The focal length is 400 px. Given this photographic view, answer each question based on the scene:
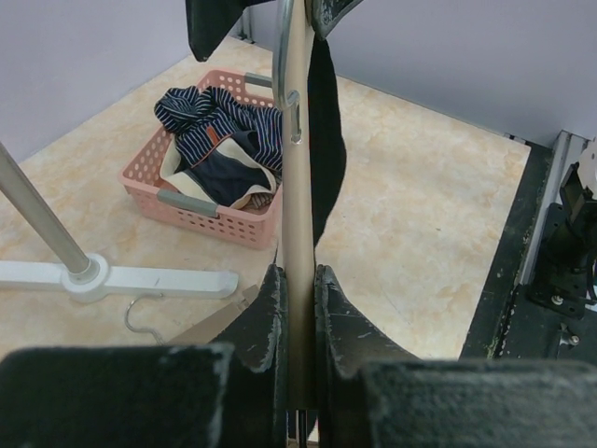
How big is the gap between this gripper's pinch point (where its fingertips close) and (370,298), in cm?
39.0

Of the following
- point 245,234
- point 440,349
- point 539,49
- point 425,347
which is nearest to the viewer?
point 425,347

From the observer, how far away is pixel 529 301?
0.521 meters

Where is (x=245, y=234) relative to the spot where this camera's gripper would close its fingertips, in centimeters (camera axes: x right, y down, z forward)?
(-7.2, -0.5, 38.3)

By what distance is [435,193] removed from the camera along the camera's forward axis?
0.642 m

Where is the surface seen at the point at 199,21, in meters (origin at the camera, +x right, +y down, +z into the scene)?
(-0.058, -0.119, 0.236)

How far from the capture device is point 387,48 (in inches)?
32.37

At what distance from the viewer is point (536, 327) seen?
49.8 cm

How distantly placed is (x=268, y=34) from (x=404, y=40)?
34.1 centimetres

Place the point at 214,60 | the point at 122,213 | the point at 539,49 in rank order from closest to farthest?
the point at 122,213
the point at 539,49
the point at 214,60

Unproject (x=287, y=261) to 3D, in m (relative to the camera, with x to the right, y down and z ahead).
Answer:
(-0.004, 0.012, 0.133)

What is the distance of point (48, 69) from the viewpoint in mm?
622

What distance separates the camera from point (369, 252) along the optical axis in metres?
0.566

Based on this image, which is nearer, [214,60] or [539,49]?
[539,49]

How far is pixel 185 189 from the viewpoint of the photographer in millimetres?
573

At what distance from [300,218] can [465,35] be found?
74.8cm

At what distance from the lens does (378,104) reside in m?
0.788

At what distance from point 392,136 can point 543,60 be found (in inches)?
11.35

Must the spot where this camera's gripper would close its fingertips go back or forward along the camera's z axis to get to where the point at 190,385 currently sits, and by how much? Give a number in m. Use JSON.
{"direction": "back", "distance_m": 0.108}

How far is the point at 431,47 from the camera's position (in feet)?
2.540

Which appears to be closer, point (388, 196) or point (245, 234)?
point (245, 234)

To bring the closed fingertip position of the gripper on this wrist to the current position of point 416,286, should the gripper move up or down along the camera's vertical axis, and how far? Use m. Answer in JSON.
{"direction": "down", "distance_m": 0.063}

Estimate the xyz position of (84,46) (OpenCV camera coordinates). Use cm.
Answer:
(-34.9, -29.0, 65.7)

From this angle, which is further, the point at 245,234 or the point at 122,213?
the point at 122,213

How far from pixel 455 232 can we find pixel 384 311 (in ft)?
0.588

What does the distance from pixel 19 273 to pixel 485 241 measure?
2.057ft

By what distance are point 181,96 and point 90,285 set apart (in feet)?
1.021
